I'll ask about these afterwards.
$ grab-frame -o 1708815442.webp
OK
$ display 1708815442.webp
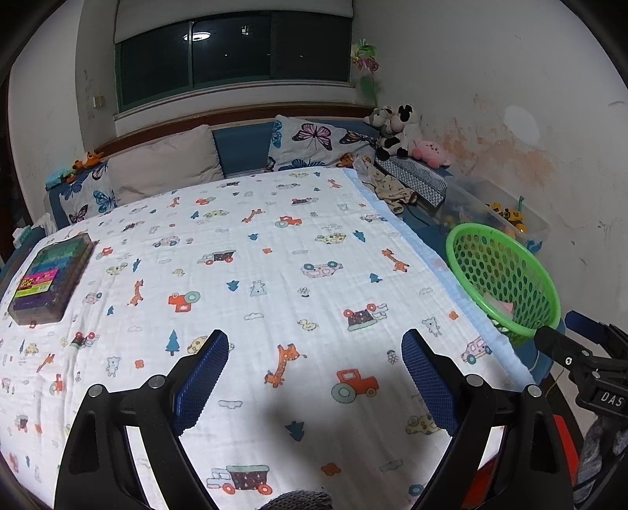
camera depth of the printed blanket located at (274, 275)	30.9 centimeters
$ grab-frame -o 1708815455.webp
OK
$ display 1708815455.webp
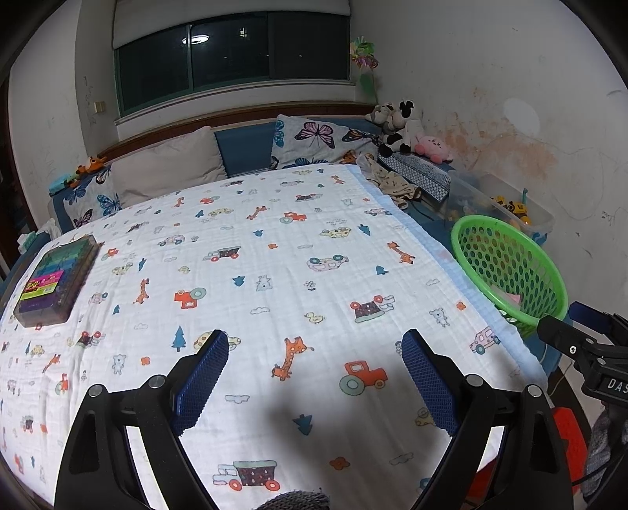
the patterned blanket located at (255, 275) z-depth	30.2 centimeters
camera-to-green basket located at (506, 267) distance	41.4 centimeters
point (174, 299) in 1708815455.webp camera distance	27.1 centimeters
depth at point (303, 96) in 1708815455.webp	163.3 centimeters
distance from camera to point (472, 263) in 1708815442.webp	45.4 centimeters
